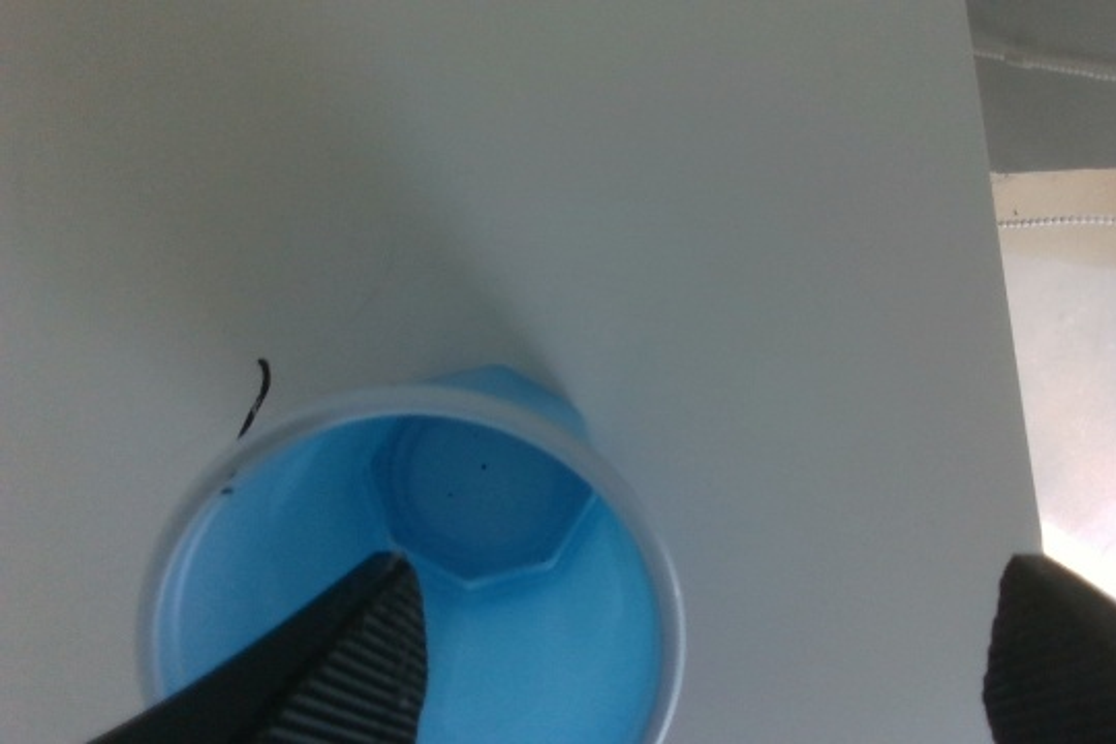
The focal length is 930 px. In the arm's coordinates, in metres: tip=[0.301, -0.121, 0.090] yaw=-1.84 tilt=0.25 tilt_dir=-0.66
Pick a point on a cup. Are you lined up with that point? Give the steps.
Cup: pixel (497, 618)
Spot straight below the gripper: (648, 478)
Offset right in the image ≈ -0.032 m
Offset up in the image ≈ -0.026 m
Image right, in the arm's axes = (cos(yaw), sin(yaw)) = (cos(-1.84), sin(-1.84)) = (-0.266, -0.964)
Image up, in the arm's axes = (-sin(yaw), cos(yaw)) = (0.964, -0.266)
Move = offset right × image right + offset up × image up = -0.032 × (-0.266, -0.964) + (-0.026) × (0.964, -0.266) = (-0.017, 0.038) m
Goal = tip + move = (0.301, -0.121) + (-0.017, 0.038) = (0.284, -0.083) m
Length of the move = √((-0.017)² + 0.038²) = 0.042 m
Lined up (within 0.02 m)? 0.042 ≥ 0.02, so no
